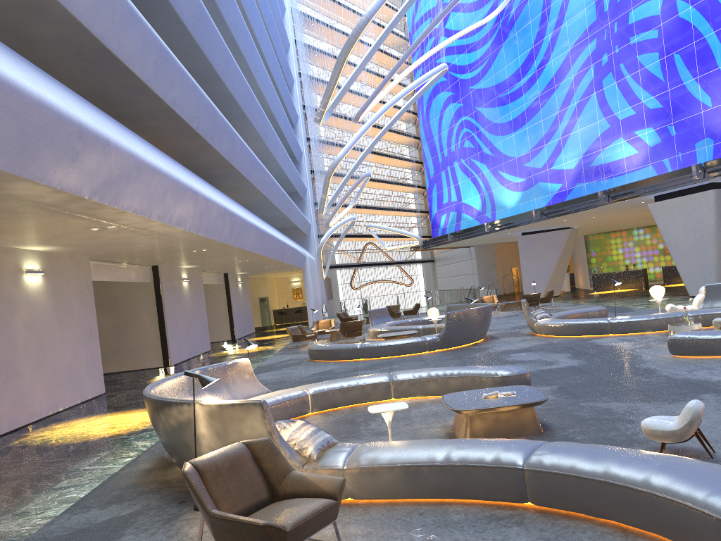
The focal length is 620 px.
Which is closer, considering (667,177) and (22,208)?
(22,208)

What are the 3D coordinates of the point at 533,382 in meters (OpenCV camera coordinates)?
(2.84, 1.48, 10.25)

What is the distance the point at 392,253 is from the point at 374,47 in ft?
114

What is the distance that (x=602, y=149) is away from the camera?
91.9ft

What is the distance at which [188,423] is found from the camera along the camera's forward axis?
5.96 m

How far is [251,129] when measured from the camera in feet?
87.8

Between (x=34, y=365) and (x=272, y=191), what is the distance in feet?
49.9

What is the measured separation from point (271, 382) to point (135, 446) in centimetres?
528

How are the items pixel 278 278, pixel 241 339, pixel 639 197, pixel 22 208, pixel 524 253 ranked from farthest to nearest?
1. pixel 278 278
2. pixel 524 253
3. pixel 241 339
4. pixel 639 197
5. pixel 22 208

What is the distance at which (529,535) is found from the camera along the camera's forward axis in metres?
4.38

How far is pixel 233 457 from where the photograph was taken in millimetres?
4730

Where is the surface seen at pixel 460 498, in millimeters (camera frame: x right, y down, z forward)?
(822, 1691, 5110)

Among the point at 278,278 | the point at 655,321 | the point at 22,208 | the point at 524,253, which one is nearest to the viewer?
the point at 22,208

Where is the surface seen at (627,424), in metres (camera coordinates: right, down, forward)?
(2.98, 1.48, 6.98)

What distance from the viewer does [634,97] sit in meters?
25.8

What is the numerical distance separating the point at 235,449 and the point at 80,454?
5.12 m

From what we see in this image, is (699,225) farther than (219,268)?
No

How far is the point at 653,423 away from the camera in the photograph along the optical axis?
573 cm

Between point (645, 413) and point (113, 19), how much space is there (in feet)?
30.5

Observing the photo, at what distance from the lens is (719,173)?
20.4 metres

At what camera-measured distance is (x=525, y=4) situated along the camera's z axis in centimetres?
3227

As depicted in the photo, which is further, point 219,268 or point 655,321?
point 219,268

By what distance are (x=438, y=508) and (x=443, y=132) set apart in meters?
40.3
